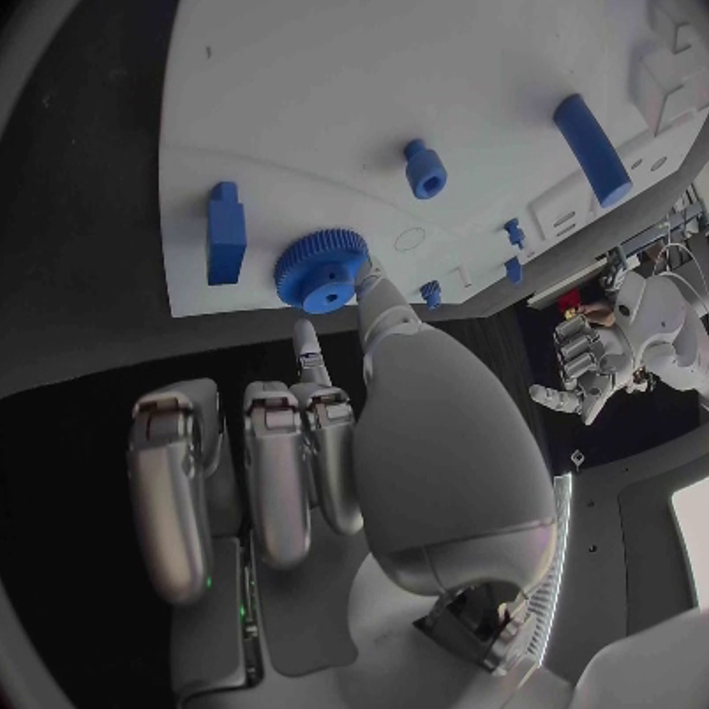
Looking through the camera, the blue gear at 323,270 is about 12.7cm away.
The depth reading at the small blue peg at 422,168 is 6.8cm.
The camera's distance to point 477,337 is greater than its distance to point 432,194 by 110.2cm.
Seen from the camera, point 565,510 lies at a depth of 163.2cm.
